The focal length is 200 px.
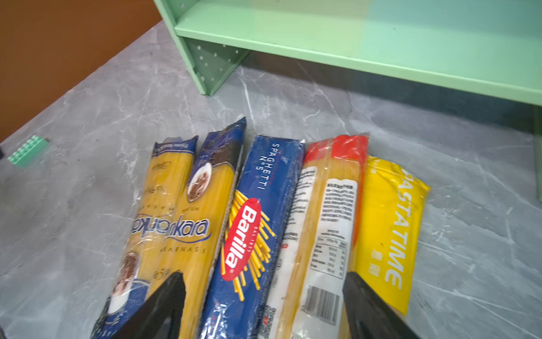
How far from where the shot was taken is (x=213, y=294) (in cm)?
19.2

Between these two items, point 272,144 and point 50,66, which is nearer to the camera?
point 272,144

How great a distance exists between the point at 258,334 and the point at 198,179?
6.74 inches

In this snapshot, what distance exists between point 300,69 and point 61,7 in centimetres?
54.5

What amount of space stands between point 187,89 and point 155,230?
289 mm

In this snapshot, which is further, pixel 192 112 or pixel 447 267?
pixel 192 112

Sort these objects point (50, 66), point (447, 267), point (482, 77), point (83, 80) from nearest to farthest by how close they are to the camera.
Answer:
point (482, 77)
point (447, 267)
point (50, 66)
point (83, 80)

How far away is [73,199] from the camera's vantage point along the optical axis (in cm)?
32.0

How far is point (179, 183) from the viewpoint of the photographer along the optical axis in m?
0.277

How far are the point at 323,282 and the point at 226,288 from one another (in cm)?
9.0

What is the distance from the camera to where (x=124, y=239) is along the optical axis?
277 mm

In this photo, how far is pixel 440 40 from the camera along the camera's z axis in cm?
19.5

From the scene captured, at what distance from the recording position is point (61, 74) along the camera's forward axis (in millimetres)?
463

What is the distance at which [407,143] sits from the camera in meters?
0.291

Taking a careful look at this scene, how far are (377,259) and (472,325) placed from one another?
10.0 centimetres

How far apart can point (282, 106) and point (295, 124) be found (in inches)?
1.86

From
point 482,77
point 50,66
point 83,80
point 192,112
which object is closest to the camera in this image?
point 482,77

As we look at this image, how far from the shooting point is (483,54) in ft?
0.590

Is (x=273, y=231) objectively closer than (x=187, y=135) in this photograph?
Yes

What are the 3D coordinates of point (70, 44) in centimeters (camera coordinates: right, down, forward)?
(-47.4, -27.6, 46.1)

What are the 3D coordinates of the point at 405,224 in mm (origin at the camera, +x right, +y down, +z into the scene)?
(138, 53, 212)

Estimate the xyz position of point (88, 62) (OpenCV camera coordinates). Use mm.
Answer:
(-464, -256, 499)

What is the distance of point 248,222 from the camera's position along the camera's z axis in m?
0.222
